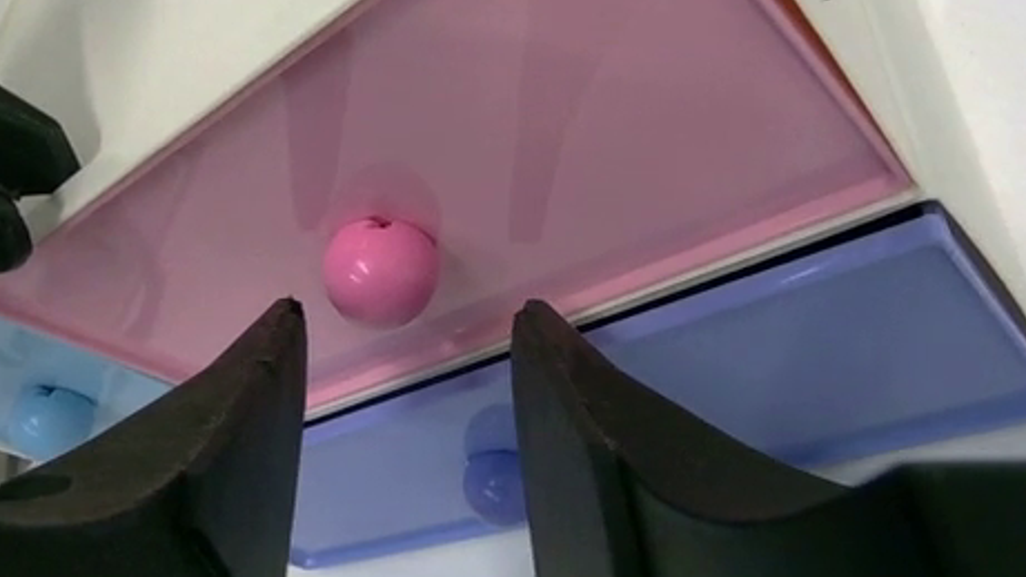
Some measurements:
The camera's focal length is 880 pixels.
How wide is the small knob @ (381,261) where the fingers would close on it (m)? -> 0.018 metres
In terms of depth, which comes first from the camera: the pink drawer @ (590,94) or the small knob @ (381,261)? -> the pink drawer
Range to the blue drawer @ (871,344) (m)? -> 0.149 metres
